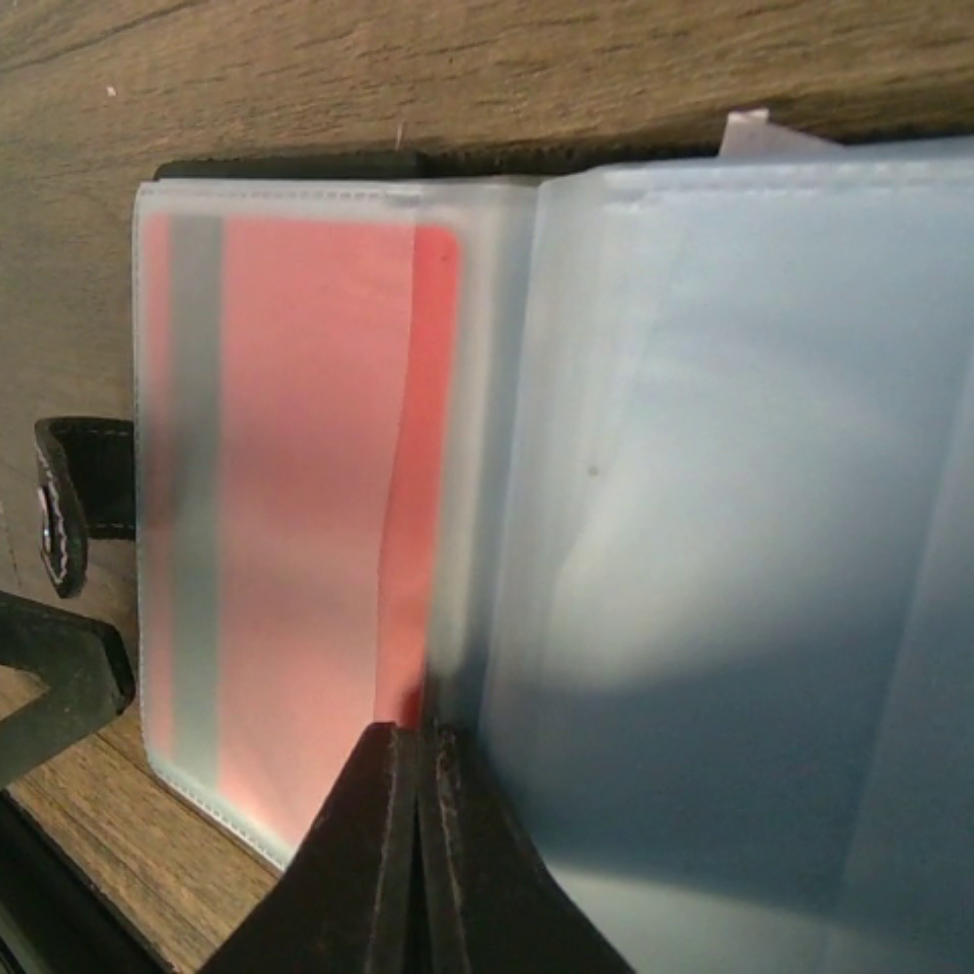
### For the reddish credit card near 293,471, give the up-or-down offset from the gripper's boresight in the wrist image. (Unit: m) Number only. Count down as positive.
-0.031

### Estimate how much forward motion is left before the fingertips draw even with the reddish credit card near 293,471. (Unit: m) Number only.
0.018

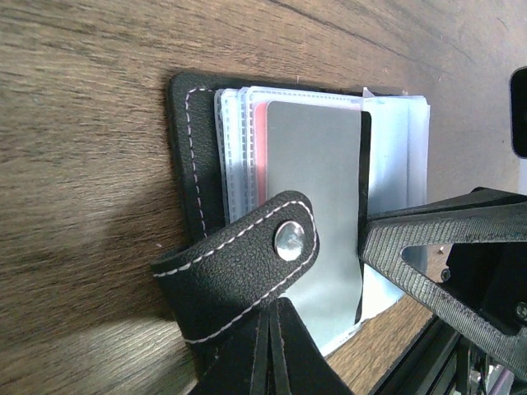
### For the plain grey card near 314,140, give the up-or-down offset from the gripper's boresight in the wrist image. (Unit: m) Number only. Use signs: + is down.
-0.046

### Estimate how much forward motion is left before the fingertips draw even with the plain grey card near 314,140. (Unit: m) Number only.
0.027

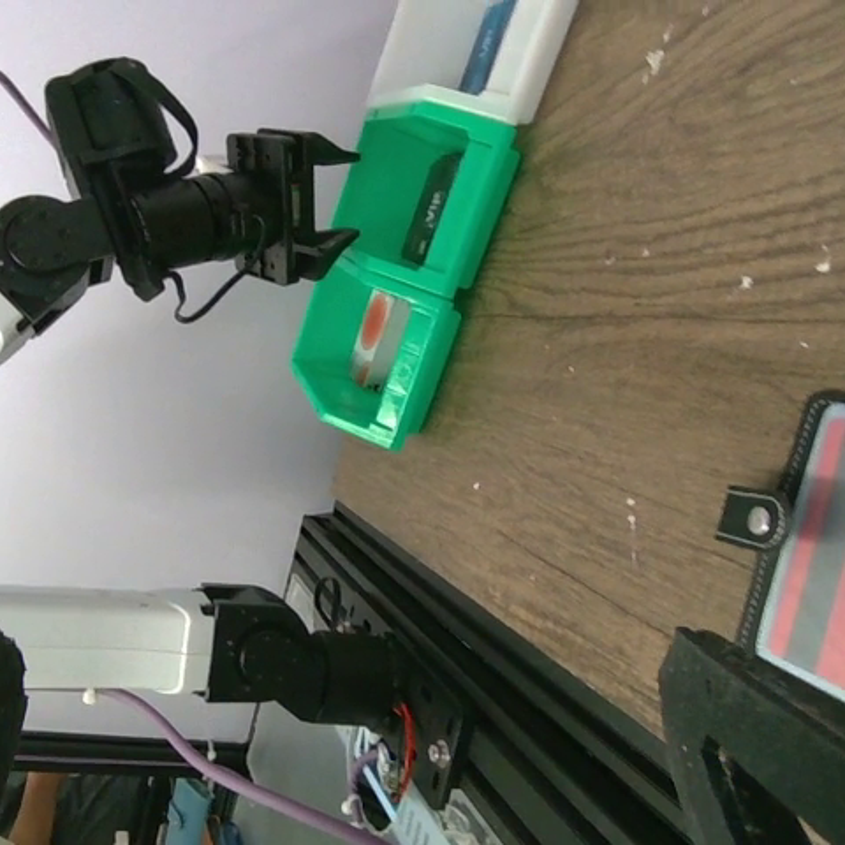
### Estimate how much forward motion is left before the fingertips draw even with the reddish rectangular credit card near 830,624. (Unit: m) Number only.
0.105

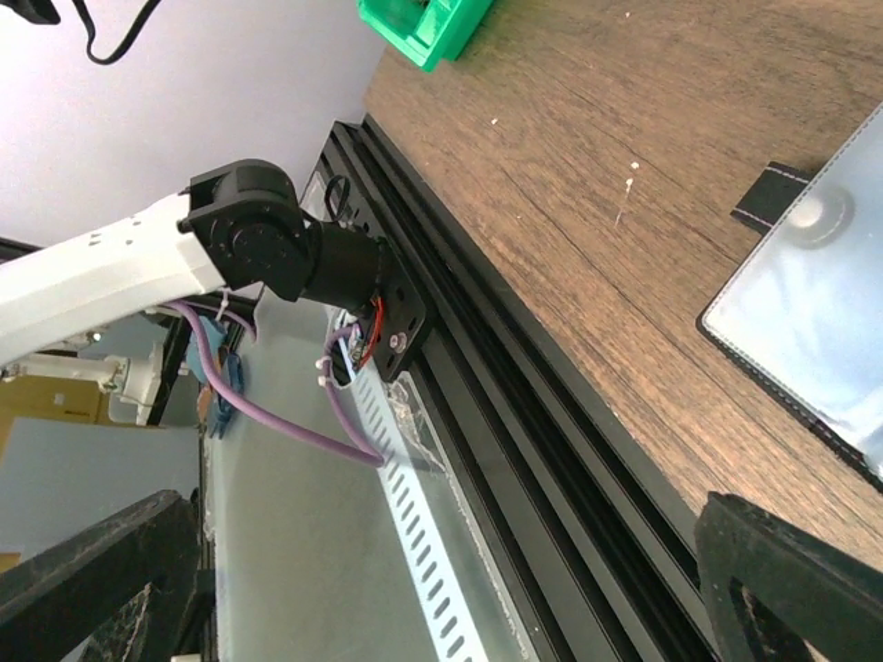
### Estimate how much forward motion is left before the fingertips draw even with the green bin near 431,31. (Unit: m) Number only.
0.376

